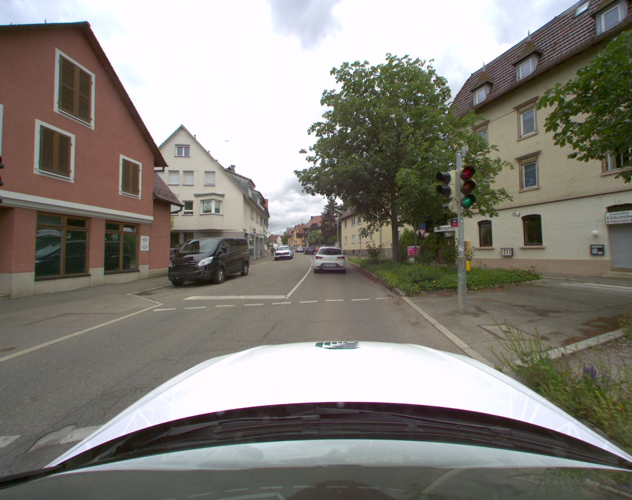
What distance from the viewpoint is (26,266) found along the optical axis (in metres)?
8.80

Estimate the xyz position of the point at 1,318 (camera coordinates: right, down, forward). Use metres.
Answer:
(-6.72, 1.44, 6.22)

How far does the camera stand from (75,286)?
403 inches

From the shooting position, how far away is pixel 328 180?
1211 centimetres

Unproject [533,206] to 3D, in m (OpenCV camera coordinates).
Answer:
(13.24, -2.58, 15.17)

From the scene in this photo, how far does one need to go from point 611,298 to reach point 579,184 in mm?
9744

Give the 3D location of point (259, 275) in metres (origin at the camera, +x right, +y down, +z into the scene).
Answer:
(-2.84, 1.25, 13.74)

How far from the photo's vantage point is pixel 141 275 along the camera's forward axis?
43.2ft

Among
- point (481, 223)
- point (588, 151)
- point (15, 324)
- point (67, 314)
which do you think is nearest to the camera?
point (588, 151)

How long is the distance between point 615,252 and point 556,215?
10.2ft

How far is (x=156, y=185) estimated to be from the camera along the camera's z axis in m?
14.6

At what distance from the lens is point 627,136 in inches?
137

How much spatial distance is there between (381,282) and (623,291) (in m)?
7.65

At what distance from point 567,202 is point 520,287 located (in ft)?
30.1

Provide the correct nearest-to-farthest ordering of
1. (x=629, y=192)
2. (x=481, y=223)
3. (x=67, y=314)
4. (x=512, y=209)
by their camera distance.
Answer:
1. (x=67, y=314)
2. (x=629, y=192)
3. (x=512, y=209)
4. (x=481, y=223)

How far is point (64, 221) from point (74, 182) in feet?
4.67

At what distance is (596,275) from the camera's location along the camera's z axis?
40.9 ft

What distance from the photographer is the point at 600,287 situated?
9.14 m

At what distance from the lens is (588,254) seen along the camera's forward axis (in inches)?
507

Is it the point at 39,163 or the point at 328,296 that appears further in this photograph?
the point at 39,163

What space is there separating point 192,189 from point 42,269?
17.0 m

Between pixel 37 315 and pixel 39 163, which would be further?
pixel 39 163

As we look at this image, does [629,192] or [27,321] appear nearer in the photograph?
[27,321]
